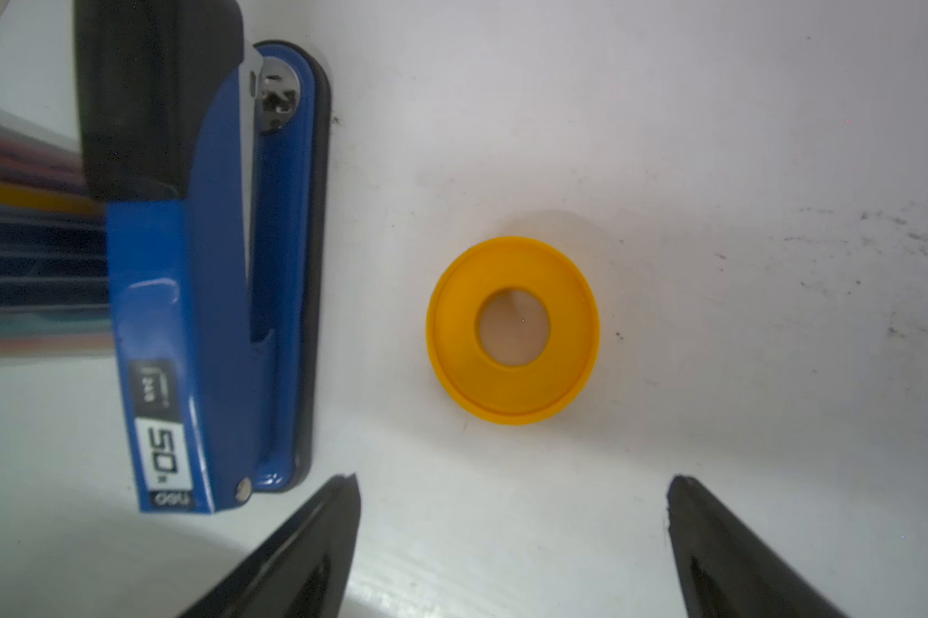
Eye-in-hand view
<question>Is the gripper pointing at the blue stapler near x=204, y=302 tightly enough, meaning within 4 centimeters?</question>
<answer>No.</answer>
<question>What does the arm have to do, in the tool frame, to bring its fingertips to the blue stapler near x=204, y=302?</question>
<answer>8.1 centimeters to the left, 4.0 centimeters up, 2.3 centimeters forward.</answer>
